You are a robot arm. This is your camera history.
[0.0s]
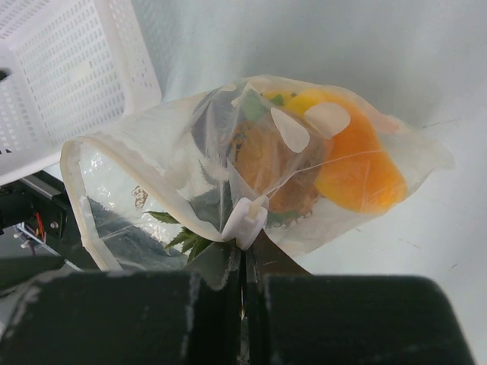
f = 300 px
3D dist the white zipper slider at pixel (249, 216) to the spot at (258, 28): 309 millimetres.
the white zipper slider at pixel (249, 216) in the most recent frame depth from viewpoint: 113 millimetres.
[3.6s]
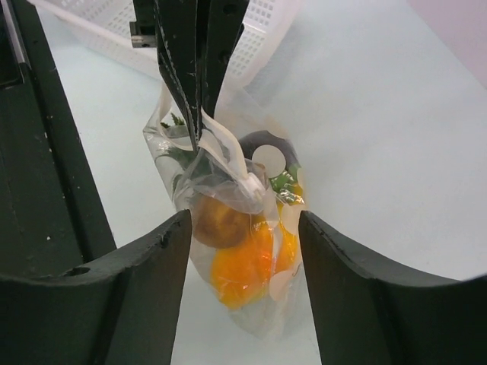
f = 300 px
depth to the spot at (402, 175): 477 millimetres.
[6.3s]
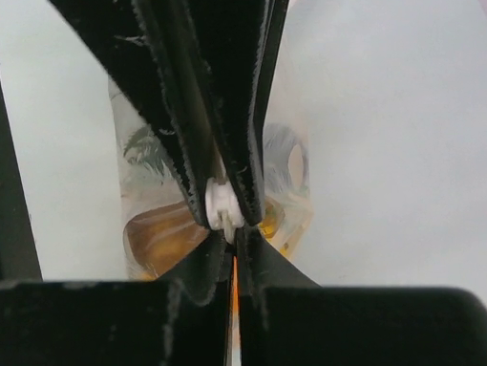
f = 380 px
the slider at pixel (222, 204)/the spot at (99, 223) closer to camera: The slider at pixel (222, 204).
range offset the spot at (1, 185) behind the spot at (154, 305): 326 millimetres.
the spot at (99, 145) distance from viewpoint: 390 millimetres.
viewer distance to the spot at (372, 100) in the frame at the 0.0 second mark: 324 millimetres.
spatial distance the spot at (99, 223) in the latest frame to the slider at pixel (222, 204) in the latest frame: 288 millimetres.
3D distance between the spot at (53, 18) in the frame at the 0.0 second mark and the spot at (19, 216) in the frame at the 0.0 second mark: 370 millimetres.
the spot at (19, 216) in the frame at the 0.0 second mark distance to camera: 574 millimetres.
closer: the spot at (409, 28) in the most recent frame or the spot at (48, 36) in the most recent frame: The spot at (48, 36) in the most recent frame.
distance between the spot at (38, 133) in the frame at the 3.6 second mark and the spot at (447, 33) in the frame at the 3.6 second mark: 748 millimetres.
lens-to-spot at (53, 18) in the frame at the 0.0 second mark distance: 455 millimetres.
